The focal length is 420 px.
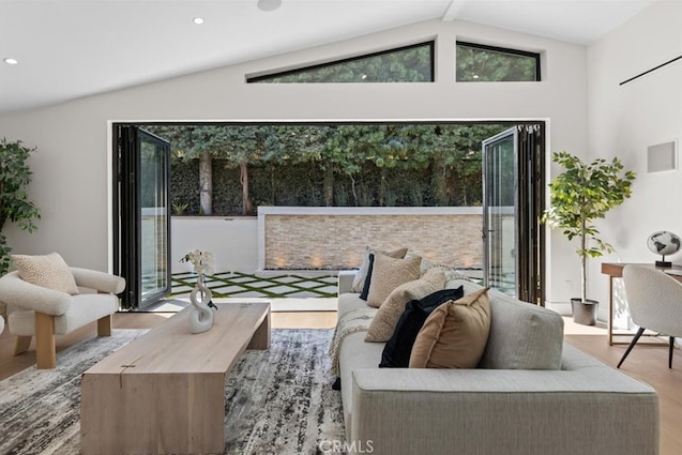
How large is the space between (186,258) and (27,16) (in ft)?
7.23

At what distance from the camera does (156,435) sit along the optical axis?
6.24 ft

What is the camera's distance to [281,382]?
2.73 metres

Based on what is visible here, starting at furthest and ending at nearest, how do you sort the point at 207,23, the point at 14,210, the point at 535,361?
1. the point at 14,210
2. the point at 207,23
3. the point at 535,361

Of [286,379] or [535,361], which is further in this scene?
[286,379]

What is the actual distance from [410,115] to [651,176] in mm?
2323

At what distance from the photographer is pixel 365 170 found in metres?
9.32

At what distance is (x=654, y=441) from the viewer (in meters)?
1.28

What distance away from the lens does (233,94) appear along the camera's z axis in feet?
15.2

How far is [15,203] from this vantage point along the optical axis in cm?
436

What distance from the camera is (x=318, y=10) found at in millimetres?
3793

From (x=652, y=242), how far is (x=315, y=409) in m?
3.01

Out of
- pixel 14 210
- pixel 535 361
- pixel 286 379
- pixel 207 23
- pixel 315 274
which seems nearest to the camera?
pixel 535 361

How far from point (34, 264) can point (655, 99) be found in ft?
17.6

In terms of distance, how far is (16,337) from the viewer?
342cm

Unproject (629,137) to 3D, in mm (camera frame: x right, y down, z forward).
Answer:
(2765, -864, 4031)

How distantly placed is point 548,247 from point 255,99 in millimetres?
3646

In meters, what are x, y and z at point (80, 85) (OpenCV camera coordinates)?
(-2.66, -1.46, 4.29)

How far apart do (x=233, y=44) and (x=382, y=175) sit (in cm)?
558

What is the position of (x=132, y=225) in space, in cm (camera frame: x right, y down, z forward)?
(-242, -3, 485)

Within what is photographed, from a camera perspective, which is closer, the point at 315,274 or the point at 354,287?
the point at 354,287

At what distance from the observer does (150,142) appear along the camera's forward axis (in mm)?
5329
